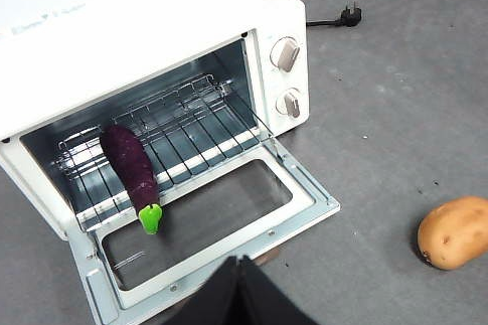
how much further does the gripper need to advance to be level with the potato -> 30.7 cm.
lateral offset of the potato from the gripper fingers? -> Right: 22.2 cm.
